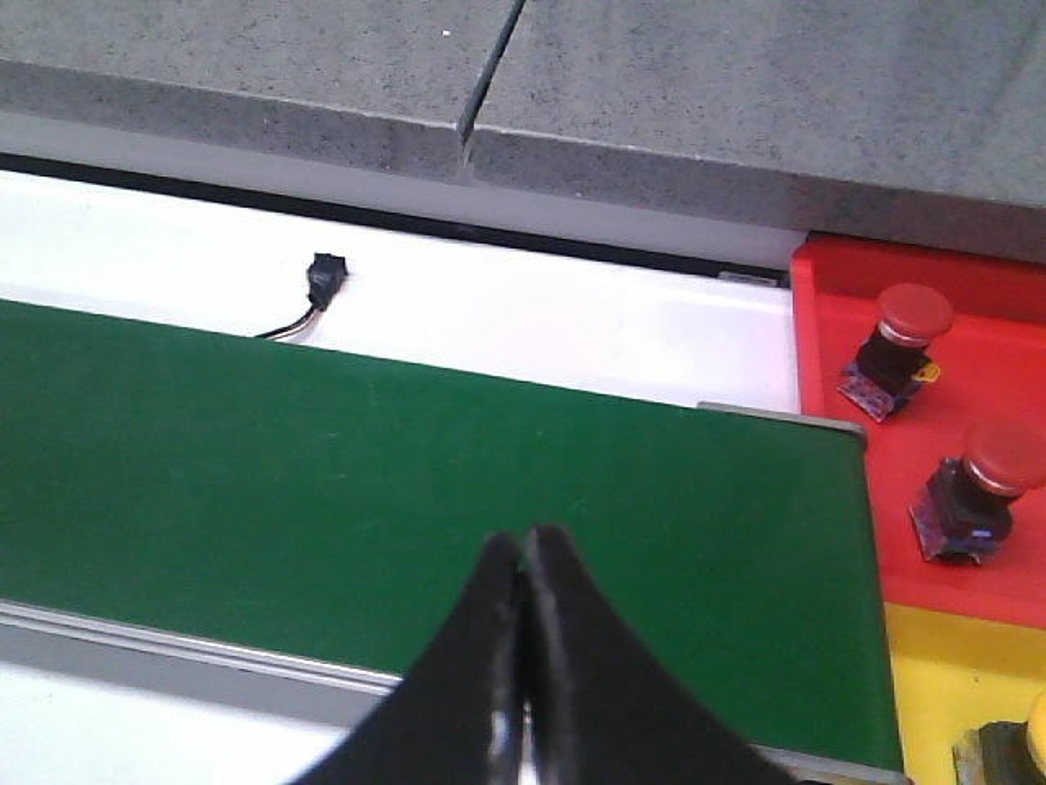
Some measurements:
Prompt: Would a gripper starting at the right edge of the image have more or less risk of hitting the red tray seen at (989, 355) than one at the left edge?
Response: more

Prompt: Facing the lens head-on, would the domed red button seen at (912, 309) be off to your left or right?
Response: left

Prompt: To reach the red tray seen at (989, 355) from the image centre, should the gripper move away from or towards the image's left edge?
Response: away from

